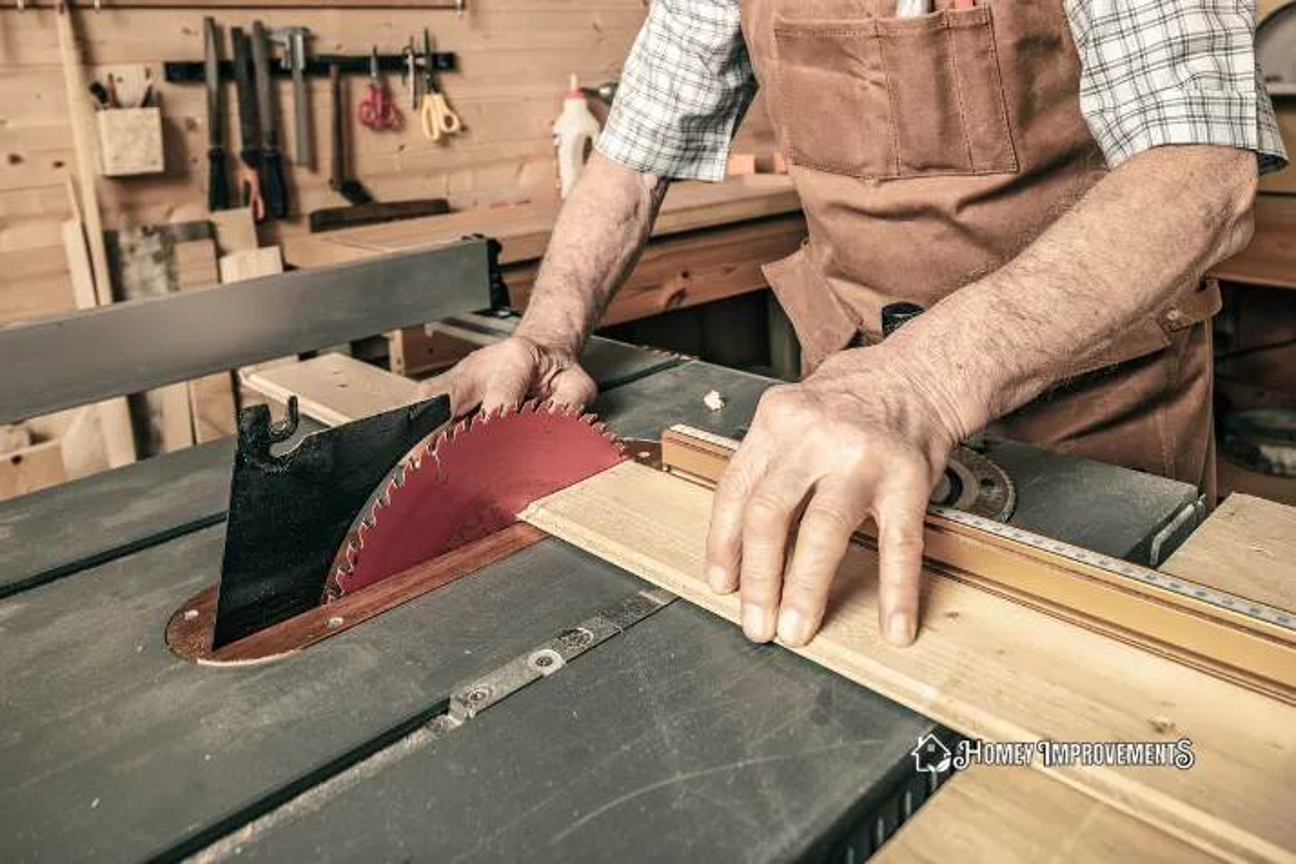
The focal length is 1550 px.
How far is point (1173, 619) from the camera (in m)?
1.24
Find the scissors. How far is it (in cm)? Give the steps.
Pixel: (434, 100)
Endpoints: (423, 28), (440, 138)
Apparent size = √((440 − 423)² + (138 − 28)²) = 111 px
Physical size ≈ 18.3 cm
Depth = focal length × physical size ÷ apparent size = 1550 × 18.3 ÷ 111 = 255.5 cm
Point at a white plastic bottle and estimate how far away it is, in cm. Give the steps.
Pixel: (574, 137)
Endpoints: (565, 196), (574, 75)
Apparent size = √((574 − 565)² + (196 − 75)²) = 121 px
Physical size ≈ 20.8 cm
Depth = focal length × physical size ÷ apparent size = 1550 × 20.8 ÷ 121 = 266.4 cm
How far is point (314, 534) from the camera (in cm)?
133.5
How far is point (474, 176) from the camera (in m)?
2.63
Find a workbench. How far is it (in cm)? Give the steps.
Pixel: (661, 276)
Endpoints: (287, 262), (803, 233)
Apparent size = √((803 − 287)² + (262 − 233)²) = 517 px
Physical size ≈ 82.6 cm
Depth = focal length × physical size ÷ apparent size = 1550 × 82.6 ÷ 517 = 247.6 cm
